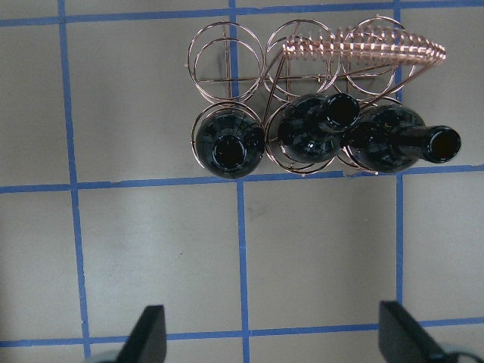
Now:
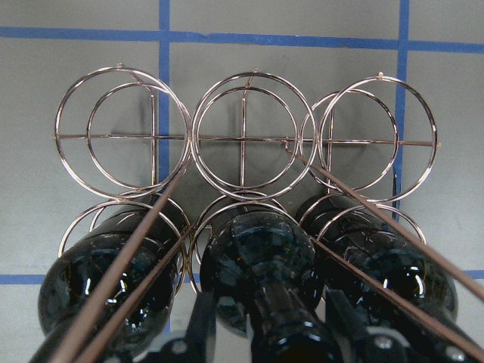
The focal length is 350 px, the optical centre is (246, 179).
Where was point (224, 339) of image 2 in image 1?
[282, 220]
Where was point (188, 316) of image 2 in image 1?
[256, 205]
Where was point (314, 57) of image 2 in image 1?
[334, 18]
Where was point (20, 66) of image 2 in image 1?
[139, 38]
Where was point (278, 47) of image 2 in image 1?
[309, 13]
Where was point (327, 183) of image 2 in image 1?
hidden
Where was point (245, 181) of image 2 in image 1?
hidden
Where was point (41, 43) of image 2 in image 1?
[153, 22]
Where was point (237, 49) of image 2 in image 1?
[282, 16]
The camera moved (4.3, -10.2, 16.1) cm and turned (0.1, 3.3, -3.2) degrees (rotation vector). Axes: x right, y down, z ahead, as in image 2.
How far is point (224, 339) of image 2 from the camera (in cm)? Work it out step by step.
Match in image 1: (282, 220)
Lens distortion: small
Without the rotation = (282, 220) rotated by (-0.1, -3.3, 3.2) degrees = (259, 222)
Disparity in y = 222 − 339 = -117 px
Pixels from centre = 222 − 179 = 43 px
Depth = (focal length × move down − pixels from centre × move ahead) ÷ disparity = (350 × (-10.2) − 43 × 16.1) ÷ (-117) = (-3570 − 692.3) ÷ (-117) = -4262.3 ÷ (-117) = 36.4 cm
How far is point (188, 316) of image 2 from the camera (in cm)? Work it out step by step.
Match in image 1: (256, 205)
Lens distortion: small
Without the rotation = (256, 205) rotated by (-0.1, -3.3, 3.2) degrees = (234, 206)
Disparity in y = 206 − 316 = -110 px
Pixels from centre = 206 − 179 = 27 px
Depth = (focal length × move down − pixels from centre × move ahead) ÷ disparity = (350 × (-10.2) − 27 × 16.1) ÷ (-110) = (-3570 − 434.7) ÷ (-110) = -4004.7 ÷ (-110) = 36.4 cm
